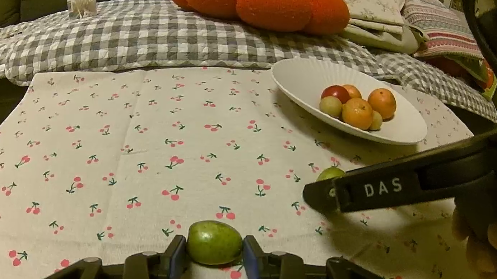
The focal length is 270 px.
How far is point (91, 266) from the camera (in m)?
0.087
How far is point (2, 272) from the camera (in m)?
0.132
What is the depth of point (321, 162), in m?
0.236
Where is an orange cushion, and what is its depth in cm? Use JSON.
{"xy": [271, 1], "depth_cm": 33.9}
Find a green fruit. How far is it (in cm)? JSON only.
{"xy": [215, 242], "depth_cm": 14.1}
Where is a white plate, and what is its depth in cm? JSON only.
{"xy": [303, 77], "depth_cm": 33.2}
